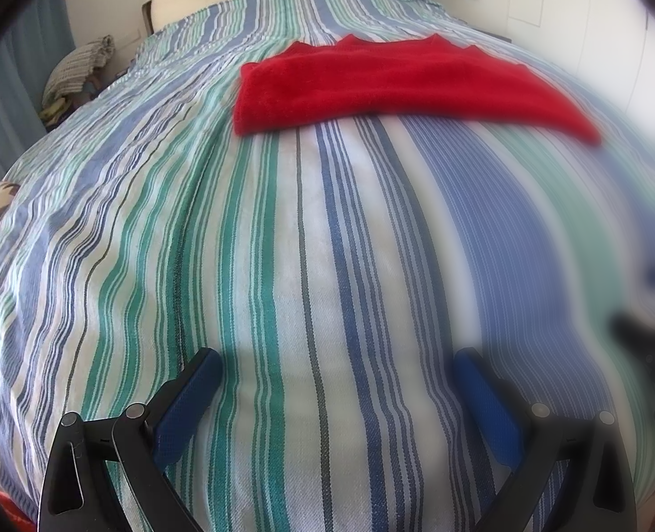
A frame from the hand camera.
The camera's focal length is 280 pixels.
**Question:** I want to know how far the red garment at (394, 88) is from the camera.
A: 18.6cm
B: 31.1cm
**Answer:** A

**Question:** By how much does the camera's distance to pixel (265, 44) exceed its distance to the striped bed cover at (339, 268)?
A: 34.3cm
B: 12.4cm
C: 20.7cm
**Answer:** A

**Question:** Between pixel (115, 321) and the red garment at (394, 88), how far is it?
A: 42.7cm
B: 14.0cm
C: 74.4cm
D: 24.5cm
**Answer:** D

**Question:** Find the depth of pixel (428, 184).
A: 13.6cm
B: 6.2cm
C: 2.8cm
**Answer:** A

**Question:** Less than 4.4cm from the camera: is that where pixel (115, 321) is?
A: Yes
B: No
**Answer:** B

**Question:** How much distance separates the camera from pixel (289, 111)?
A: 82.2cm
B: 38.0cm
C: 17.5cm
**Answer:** C

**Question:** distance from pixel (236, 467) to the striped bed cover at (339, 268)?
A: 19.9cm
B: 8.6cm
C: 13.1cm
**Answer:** B

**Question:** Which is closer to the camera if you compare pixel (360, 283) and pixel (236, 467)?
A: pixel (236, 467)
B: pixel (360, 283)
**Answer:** A

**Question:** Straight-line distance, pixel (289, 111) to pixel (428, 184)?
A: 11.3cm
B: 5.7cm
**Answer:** A

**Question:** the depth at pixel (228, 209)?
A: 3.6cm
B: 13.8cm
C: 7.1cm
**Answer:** B

